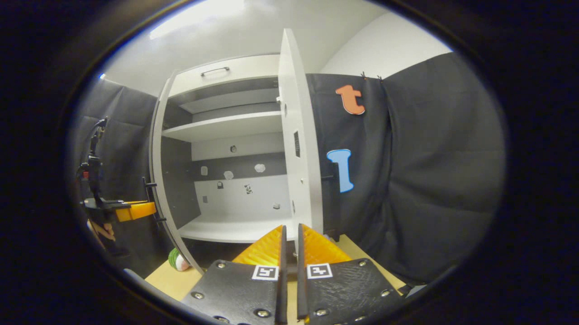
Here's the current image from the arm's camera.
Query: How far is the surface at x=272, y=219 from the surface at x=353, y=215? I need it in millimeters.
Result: 526 mm
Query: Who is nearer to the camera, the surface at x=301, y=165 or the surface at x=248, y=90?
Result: the surface at x=301, y=165
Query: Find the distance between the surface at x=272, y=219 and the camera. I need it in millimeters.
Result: 722 mm
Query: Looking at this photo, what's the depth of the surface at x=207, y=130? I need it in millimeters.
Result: 479 mm
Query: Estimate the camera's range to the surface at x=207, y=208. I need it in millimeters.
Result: 666 mm
